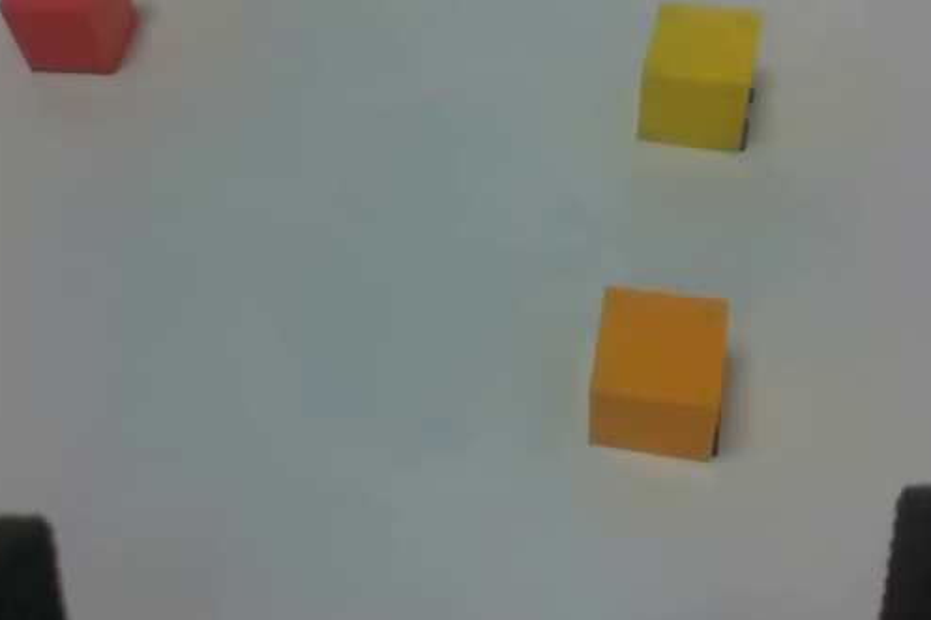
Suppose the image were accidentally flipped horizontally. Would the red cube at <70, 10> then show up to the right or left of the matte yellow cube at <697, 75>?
right

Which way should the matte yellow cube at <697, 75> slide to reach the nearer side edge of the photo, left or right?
right

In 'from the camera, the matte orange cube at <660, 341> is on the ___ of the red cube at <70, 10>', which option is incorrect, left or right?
left

